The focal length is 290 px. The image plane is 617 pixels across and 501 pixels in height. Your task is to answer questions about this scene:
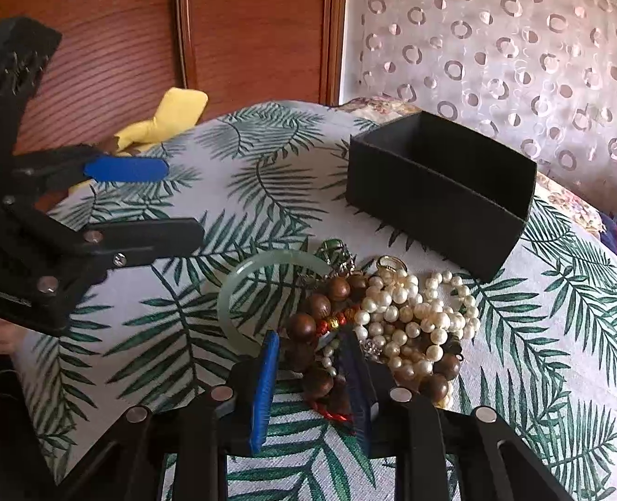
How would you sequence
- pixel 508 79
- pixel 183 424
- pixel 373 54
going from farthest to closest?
pixel 373 54 > pixel 508 79 > pixel 183 424

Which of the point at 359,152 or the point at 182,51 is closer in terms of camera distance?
the point at 359,152

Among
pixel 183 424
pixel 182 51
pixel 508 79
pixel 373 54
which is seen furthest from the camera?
pixel 373 54

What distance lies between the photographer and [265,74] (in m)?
0.952

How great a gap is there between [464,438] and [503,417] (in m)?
0.080

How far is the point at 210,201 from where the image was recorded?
0.230 meters

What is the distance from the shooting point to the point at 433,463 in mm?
46

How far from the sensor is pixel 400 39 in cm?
156.8

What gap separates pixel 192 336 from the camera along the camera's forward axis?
0.466ft

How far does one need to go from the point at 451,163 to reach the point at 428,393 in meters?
0.227

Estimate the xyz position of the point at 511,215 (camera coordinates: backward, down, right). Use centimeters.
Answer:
(-12.9, -2.1, 11.3)

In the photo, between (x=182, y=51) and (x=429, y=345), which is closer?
(x=429, y=345)

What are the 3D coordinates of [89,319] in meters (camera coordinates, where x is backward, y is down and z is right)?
(-0.145, 0.043, -0.146)

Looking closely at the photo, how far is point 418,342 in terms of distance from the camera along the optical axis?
0.124 metres

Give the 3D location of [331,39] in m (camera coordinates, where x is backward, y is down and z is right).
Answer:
(-1.074, -1.000, 0.105)

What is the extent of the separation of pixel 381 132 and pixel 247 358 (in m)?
0.187

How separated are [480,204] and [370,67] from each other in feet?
7.387

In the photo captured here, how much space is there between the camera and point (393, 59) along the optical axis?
5.599 ft

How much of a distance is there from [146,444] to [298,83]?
131.5 cm

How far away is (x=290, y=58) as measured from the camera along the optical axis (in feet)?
3.262

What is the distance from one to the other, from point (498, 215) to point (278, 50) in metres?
1.130

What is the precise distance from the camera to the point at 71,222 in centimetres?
22.1

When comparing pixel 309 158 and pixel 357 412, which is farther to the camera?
pixel 309 158
